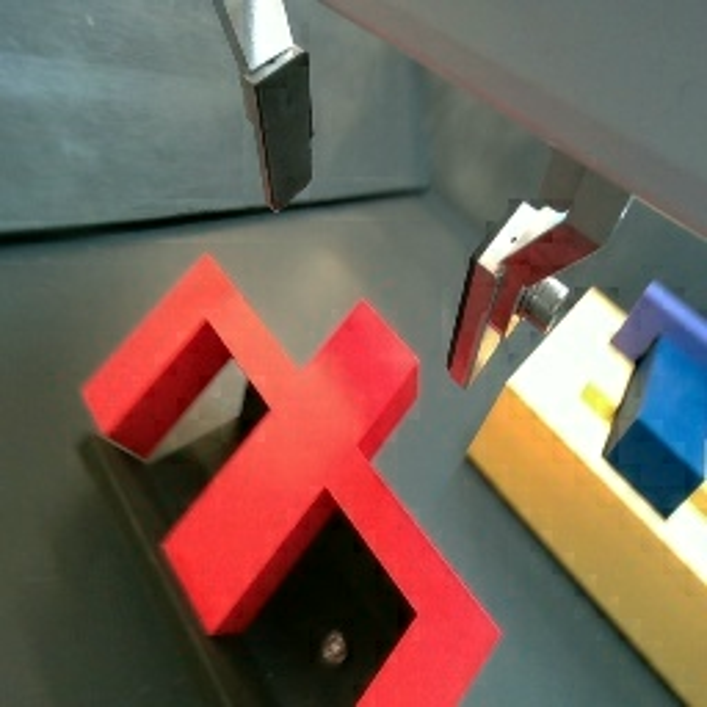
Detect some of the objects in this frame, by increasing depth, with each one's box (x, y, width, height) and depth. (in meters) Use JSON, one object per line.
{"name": "red plastic block", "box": [83, 257, 417, 450], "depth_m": 0.152}
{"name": "black base plate", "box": [83, 389, 328, 318], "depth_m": 0.192}
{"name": "blue block", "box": [605, 337, 102, 179], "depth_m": 0.227}
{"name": "yellow box", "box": [469, 290, 238, 414], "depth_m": 0.251}
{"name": "purple block", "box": [613, 282, 94, 80], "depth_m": 0.329}

